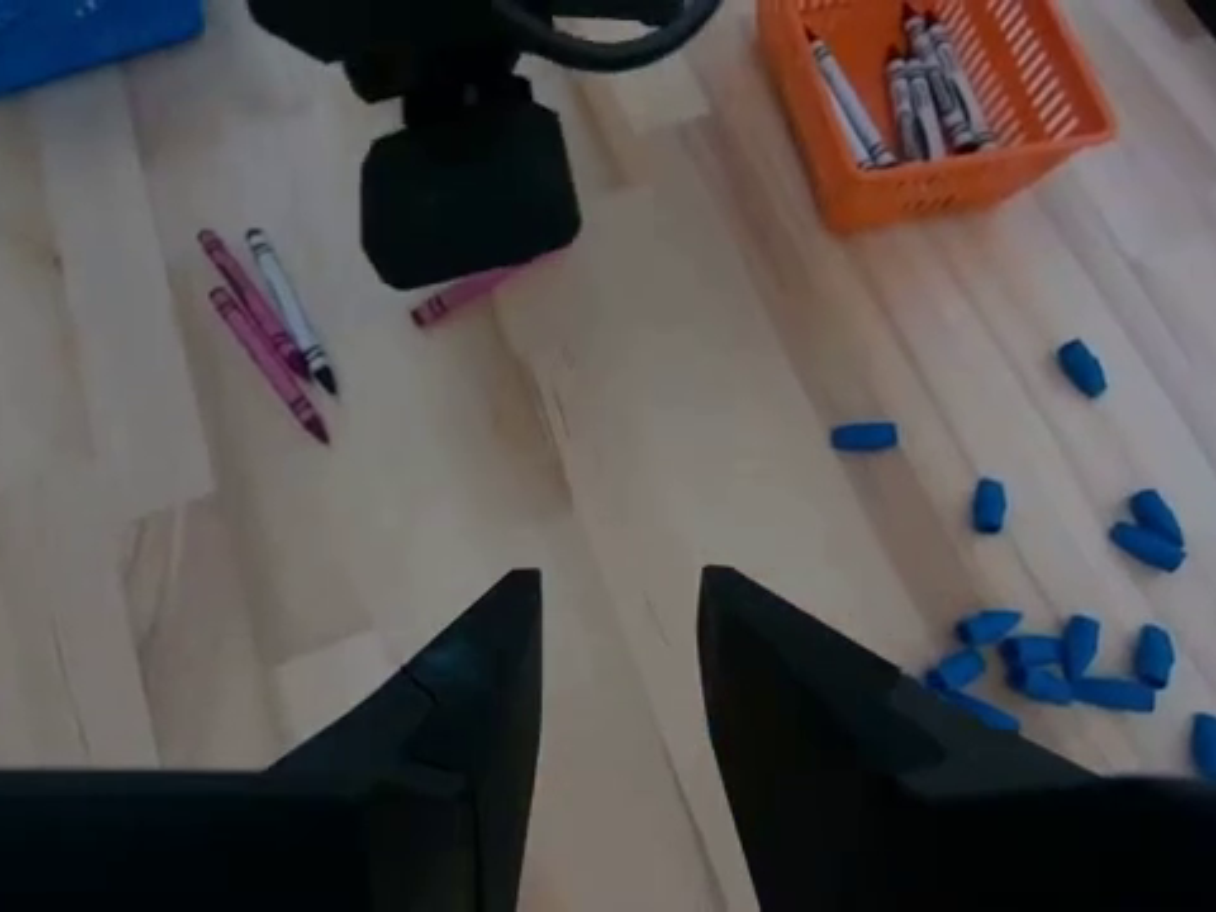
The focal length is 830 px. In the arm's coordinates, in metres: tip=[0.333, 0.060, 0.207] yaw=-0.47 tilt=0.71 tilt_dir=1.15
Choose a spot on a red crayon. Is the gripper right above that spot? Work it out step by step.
Red crayon: pixel (224, 302)
Going straight down, the gripper lands at: (589, 707)
Gap right in the picture ≈ -0.162 m
Gap up in the picture ≈ 0.172 m
Picture right, in the arm's axes = (cos(yaw), sin(yaw)) = (cos(-0.47), sin(-0.47)) = (0.892, -0.453)
Picture up, in the arm's axes = (-sin(yaw), cos(yaw)) = (0.453, 0.892)
Move = gap right × picture right + gap up × picture up = -0.162 × (0.892, -0.453) + 0.172 × (0.453, 0.892) = (-0.067, 0.227) m
New position = tip + move = (0.333, 0.060) + (-0.067, 0.227) = (0.266, 0.287) m
Distance to move = √((-0.067)² + 0.227²) = 0.237 m
Lined up (within 0.02 m)? 0.237 ≥ 0.02, so no
